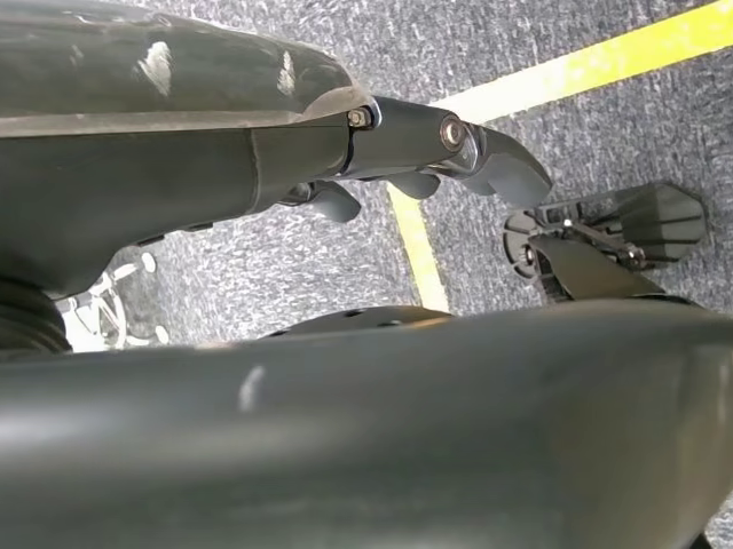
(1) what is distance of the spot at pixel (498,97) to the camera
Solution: 684 mm
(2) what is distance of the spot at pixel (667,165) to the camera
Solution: 578 mm
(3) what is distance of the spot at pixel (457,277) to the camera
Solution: 831 mm
